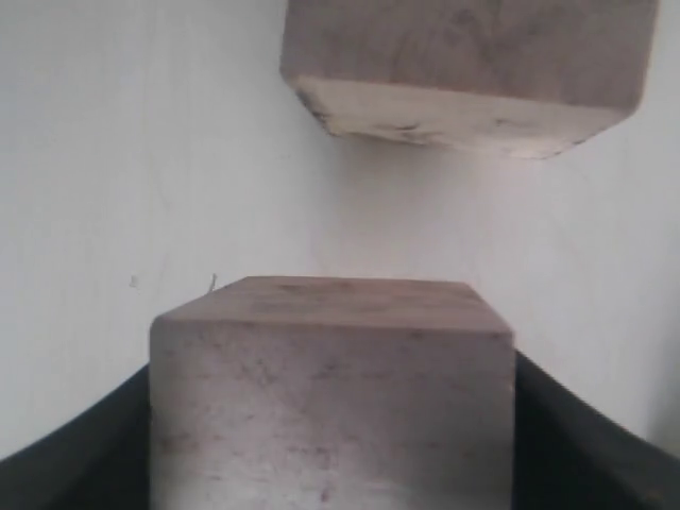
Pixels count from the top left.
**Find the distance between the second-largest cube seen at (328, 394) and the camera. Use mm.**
Close to 80 mm.

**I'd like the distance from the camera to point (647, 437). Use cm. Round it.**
18 cm from the camera.

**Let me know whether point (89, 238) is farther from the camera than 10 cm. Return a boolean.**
True

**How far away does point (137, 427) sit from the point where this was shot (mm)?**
83 mm from the camera.

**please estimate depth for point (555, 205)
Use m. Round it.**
I'd estimate 0.18 m.

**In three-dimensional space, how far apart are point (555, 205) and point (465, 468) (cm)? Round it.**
I'd say 12 cm.

